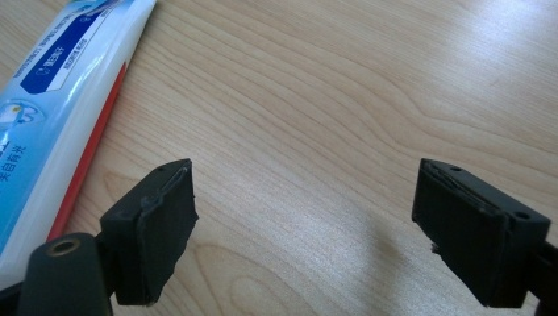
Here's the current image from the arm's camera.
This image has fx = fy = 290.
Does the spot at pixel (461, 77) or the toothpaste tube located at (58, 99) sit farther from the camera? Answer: spot at pixel (461, 77)
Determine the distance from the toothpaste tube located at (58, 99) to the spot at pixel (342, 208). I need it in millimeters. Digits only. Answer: 127
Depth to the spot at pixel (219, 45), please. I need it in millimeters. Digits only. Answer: 178
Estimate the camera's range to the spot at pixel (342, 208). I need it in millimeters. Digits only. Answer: 124
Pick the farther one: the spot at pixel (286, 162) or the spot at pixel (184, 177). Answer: spot at pixel (286, 162)
